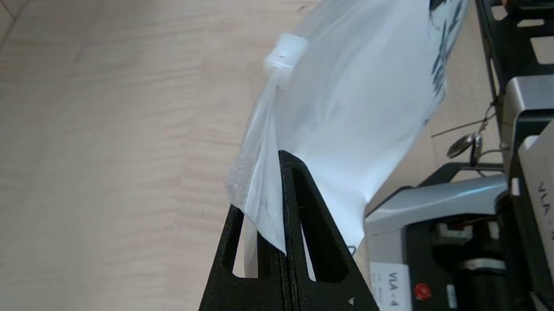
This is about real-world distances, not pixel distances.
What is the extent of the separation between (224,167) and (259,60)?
0.11m

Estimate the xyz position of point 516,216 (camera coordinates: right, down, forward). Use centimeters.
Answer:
(27.7, 7.2, 46.4)

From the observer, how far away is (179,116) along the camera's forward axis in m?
0.32

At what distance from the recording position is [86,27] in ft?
1.28

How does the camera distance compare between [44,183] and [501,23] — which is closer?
[44,183]

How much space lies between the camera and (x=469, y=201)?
794 millimetres

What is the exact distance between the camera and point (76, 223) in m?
0.27

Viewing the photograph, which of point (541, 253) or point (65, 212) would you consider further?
point (541, 253)

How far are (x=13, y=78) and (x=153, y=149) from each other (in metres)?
0.19

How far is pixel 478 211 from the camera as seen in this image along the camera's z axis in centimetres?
79.2

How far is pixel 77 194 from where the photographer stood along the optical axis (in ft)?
0.93

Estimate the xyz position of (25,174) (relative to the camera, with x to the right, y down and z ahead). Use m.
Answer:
(-0.209, 0.015, 0.297)

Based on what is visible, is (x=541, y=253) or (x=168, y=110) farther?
(x=541, y=253)

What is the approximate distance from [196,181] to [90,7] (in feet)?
0.88

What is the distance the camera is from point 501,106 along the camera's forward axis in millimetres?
531

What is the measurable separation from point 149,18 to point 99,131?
5.66 inches

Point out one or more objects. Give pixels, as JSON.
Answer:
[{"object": "bag", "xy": [362, 93]}]

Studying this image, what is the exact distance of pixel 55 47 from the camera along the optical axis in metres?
0.38
